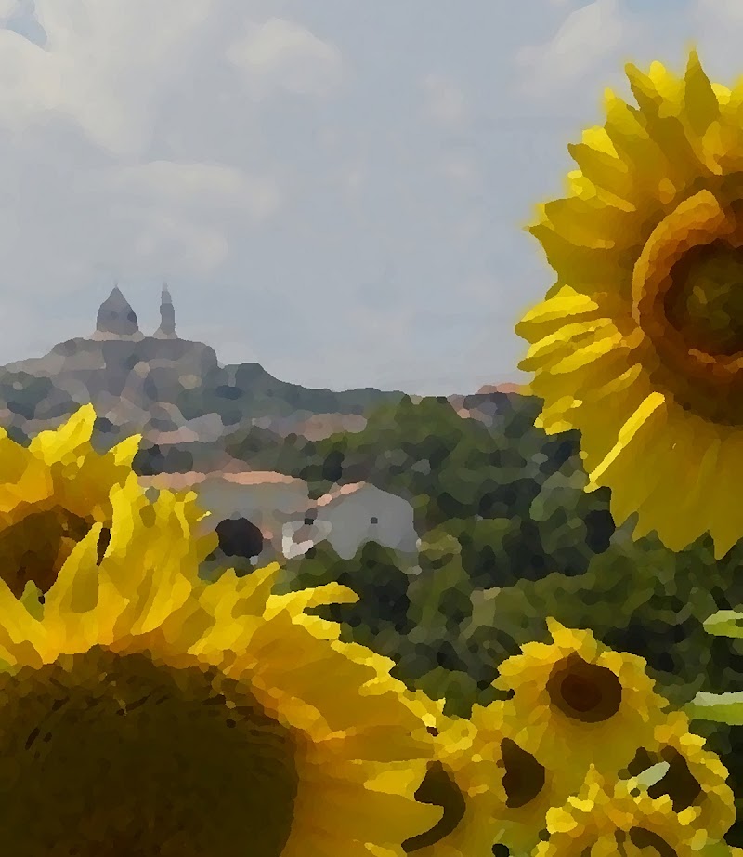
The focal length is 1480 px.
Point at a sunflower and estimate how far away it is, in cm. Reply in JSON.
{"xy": [621, 826], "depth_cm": 200.2}
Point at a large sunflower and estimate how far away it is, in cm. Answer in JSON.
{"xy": [580, 703], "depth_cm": 220.8}
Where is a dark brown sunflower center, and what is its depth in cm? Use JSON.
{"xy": [438, 797], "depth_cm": 183.1}
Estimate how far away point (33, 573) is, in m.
1.599
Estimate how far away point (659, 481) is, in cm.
164.4
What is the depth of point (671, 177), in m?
1.615
